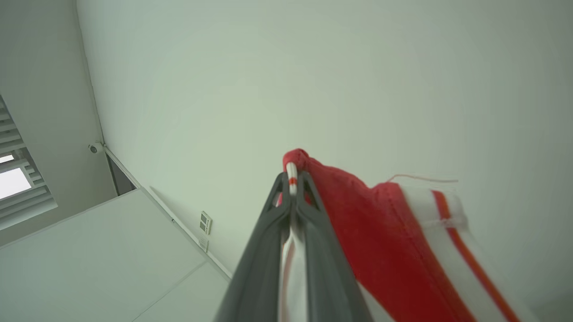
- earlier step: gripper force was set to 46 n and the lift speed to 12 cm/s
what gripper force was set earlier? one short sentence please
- the gripper force was set to 46 n.
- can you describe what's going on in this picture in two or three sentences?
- a gripper is holding up a piece of cloth in front of a big plain wall. the view is tilted, with a small plate on the wall and some slatted blinds off at the left edge.
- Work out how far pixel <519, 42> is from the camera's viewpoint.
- 345 millimetres
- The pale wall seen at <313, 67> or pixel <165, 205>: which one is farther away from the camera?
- pixel <165, 205>
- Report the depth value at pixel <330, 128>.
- 584 millimetres
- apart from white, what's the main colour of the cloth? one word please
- red
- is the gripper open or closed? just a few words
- closed, pinching the cloth
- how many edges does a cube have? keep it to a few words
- twelve edges
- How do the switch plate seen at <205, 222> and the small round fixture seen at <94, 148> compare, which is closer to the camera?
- the switch plate
